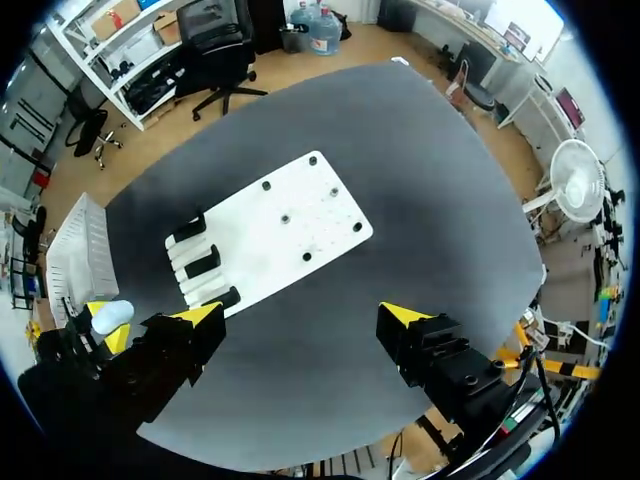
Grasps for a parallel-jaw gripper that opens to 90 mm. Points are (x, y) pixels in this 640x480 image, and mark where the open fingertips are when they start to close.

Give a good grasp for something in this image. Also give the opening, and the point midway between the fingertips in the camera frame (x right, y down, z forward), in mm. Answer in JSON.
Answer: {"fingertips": [[190, 218], [198, 240]], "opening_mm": 40, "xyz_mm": [-174, -5, 293]}

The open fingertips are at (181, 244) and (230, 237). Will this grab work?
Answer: No

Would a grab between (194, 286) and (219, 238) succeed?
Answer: Yes

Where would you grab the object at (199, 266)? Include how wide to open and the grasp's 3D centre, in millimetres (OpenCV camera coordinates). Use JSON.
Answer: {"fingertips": [[202, 251], [214, 277]], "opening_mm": 44, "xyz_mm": [-144, 46, 280]}

